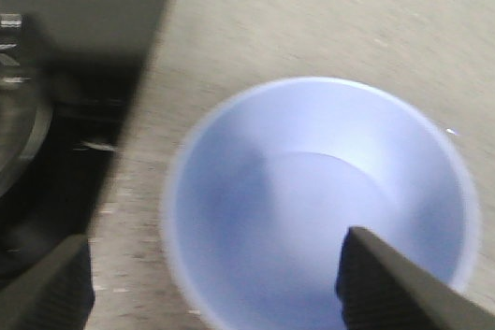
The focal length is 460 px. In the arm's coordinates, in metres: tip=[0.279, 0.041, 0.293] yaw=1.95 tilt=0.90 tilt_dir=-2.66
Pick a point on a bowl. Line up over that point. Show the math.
Bowl: pixel (301, 159)
Where the gripper would land: (252, 326)
Offset right in the picture ≈ 0.035 m
Offset up in the picture ≈ 0.108 m
Picture right, in the arm's axes = (cos(yaw), sin(yaw)) = (cos(1.95), sin(1.95)) = (-0.370, 0.929)
Picture up, in the arm's axes = (-sin(yaw), cos(yaw)) = (-0.929, -0.370)
Move = offset right * picture right + offset up * picture up = 0.035 * (-0.370, 0.929) + 0.108 * (-0.929, -0.370) = (-0.113, -0.007) m
Goal = tip + move = (0.279, 0.041) + (-0.113, -0.007) = (0.166, 0.034) m
Distance to move = sqrt((-0.113)^2 + (-0.007)^2) = 0.113 m
Lined up to begin with (within 0.02 m)? 0.113 >= 0.02, so no
